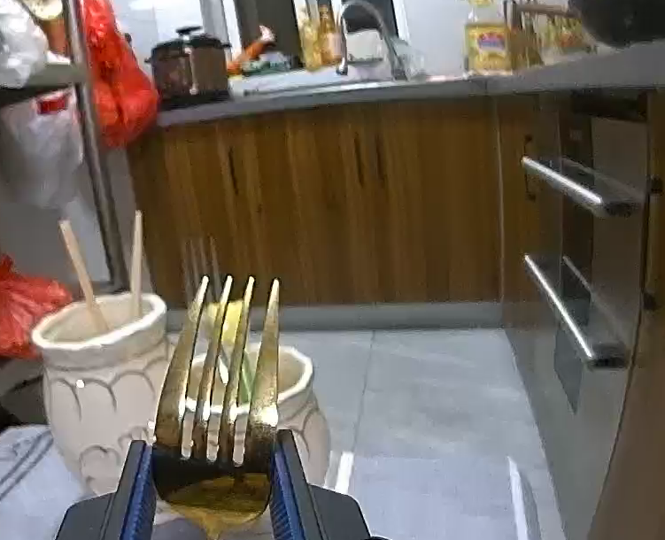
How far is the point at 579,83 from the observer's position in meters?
0.690

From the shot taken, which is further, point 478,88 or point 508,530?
point 478,88

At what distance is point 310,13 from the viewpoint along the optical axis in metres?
2.139

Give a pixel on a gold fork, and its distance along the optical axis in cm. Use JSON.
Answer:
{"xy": [215, 491], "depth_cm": 11.4}

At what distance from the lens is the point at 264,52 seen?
2.202 m

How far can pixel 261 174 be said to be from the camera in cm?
169.5

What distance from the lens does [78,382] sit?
10.49 inches

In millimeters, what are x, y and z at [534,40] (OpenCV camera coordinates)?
(753, -816, 1743)

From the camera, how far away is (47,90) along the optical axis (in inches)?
34.59

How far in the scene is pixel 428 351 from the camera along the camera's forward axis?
164.7 cm

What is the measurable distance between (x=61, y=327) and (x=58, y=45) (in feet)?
3.906

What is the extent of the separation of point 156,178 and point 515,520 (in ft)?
5.480

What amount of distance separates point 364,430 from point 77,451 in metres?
1.059

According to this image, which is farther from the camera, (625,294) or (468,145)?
(468,145)

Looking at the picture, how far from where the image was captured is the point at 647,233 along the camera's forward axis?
559 mm

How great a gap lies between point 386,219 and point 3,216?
1100 millimetres

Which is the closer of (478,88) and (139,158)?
(478,88)

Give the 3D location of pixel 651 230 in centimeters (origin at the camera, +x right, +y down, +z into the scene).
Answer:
(37.2, -5.2, 55.2)
